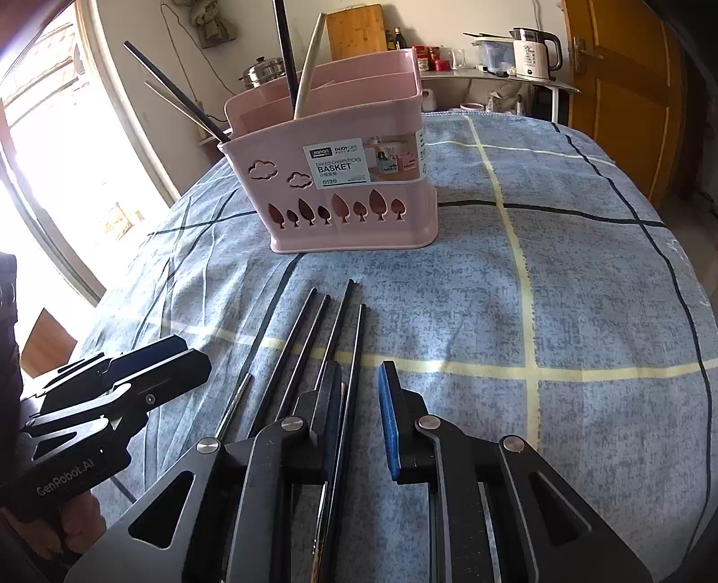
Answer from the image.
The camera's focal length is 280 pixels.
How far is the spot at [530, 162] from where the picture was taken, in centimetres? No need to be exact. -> ~25 centimetres
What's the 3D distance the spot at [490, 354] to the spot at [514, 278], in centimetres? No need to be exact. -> ~6 centimetres
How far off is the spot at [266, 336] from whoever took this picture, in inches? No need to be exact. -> ~7 inches
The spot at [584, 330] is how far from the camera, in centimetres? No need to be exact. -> ~12 centimetres
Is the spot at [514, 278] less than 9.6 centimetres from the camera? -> no
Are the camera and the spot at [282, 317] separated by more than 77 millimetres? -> yes
